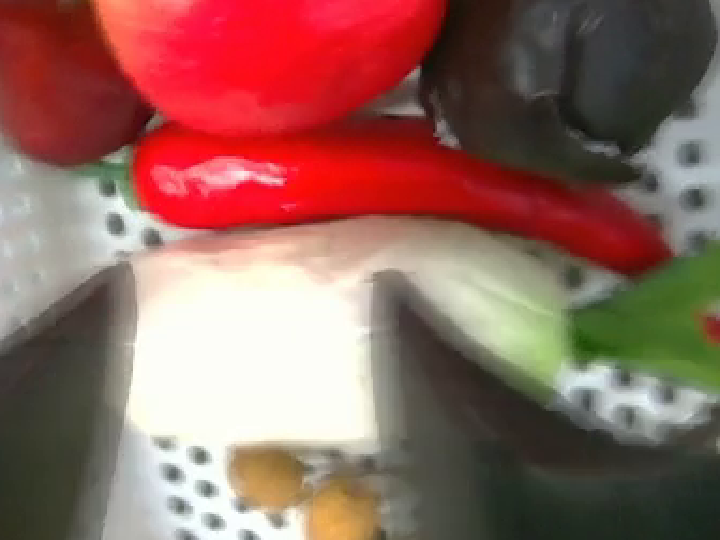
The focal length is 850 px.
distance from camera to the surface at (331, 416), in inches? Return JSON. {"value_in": 8.0}
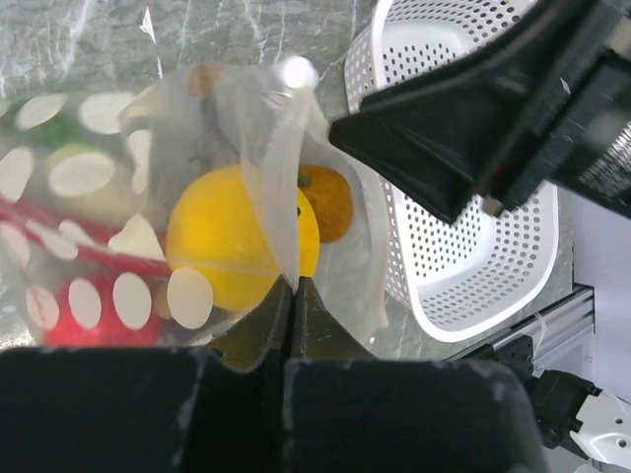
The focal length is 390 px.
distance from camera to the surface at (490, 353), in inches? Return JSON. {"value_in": 22.0}
